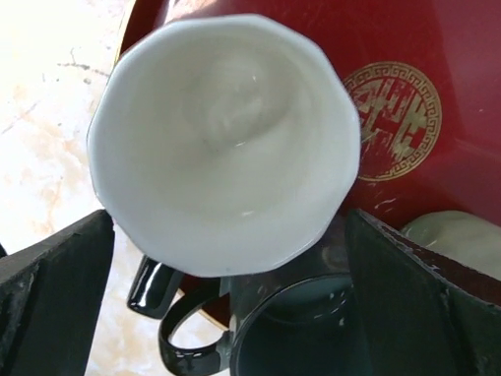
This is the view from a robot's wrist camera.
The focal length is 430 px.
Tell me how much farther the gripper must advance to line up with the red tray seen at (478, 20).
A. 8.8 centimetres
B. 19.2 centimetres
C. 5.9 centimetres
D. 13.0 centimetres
D
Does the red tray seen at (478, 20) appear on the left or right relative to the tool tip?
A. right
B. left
A
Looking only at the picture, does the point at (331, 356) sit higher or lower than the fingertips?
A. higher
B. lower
B
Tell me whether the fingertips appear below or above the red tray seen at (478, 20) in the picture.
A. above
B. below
B
